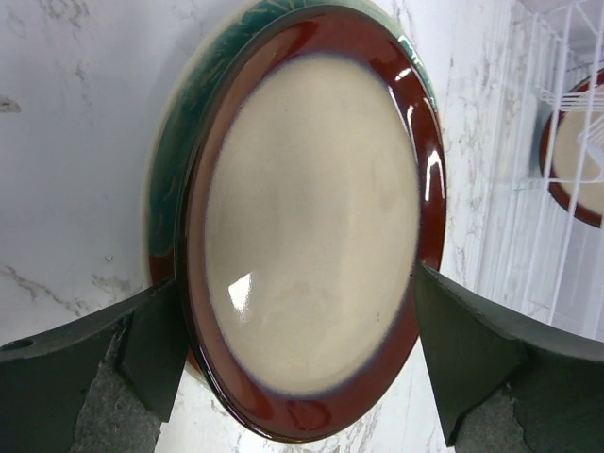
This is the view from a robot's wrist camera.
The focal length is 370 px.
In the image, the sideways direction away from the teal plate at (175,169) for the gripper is right.
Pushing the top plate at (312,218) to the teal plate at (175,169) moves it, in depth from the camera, closer
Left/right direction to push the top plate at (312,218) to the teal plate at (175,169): left.
